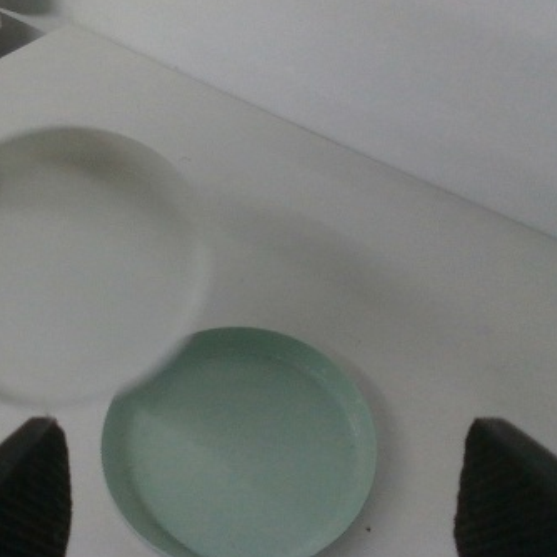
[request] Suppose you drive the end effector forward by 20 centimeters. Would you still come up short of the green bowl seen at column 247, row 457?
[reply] Yes
